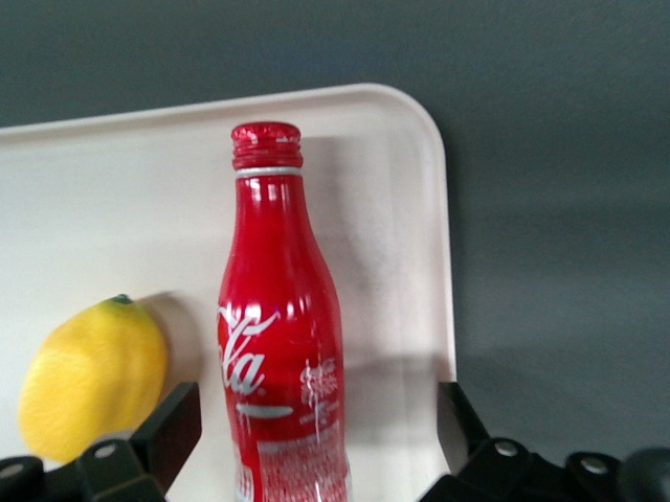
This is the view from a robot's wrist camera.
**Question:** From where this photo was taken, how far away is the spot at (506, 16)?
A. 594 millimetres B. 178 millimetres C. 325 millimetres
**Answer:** B

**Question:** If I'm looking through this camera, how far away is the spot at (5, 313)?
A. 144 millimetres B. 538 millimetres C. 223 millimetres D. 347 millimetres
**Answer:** C

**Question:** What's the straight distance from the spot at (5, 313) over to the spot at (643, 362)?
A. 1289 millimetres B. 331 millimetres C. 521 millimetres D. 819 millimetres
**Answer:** B

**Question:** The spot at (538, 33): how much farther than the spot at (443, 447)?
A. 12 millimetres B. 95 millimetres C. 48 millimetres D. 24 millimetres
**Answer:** C

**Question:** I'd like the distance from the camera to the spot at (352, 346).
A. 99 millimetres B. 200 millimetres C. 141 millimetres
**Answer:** B

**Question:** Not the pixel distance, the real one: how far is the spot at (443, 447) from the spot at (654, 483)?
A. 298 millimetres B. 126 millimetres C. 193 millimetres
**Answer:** B

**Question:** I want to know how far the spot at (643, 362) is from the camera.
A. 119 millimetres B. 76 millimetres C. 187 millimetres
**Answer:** C

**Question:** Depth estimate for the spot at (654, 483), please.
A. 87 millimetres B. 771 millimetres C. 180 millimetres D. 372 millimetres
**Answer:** C

